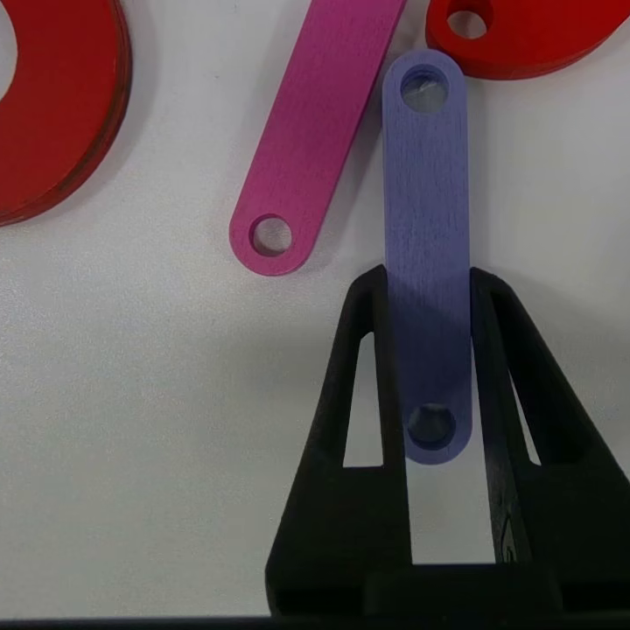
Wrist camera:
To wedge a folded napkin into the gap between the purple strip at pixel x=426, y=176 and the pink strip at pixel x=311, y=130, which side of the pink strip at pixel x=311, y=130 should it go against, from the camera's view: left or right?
right

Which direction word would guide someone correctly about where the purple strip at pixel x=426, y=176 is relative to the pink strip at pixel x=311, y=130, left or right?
right

